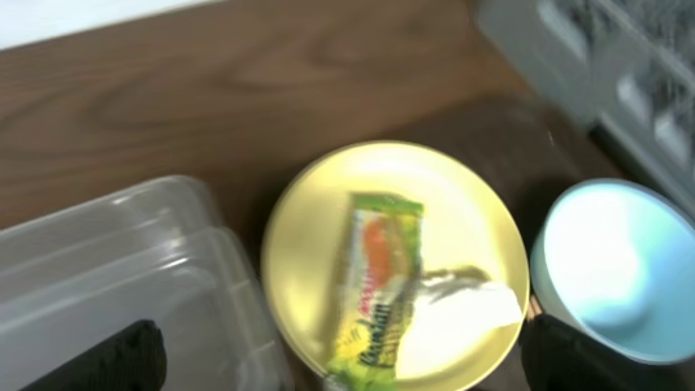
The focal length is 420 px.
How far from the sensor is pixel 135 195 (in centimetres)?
21.6

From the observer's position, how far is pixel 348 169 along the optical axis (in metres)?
0.326

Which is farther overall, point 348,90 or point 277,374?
point 348,90

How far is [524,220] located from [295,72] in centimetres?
23.4

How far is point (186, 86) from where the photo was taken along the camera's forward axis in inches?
14.26

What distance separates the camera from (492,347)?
0.285 metres

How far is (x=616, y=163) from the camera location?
354 millimetres

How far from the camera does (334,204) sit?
1.052 feet

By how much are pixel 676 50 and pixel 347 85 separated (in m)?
0.244

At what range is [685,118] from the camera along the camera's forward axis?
301 mm

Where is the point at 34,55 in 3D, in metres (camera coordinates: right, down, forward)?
(-0.275, -0.123, 0.360)

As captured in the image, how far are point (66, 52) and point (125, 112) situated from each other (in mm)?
88

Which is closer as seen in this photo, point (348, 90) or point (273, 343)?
point (273, 343)

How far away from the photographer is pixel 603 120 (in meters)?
0.348

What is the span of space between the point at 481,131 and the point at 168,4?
314 mm

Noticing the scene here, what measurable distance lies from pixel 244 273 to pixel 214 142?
116 mm

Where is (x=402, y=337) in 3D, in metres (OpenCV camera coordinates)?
(0.035, 0.090, 0.270)

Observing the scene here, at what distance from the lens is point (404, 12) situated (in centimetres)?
42.8

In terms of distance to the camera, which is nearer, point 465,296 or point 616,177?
point 465,296

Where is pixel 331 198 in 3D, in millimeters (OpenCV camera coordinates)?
(-12, 2, 320)

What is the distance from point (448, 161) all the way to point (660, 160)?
16.1cm
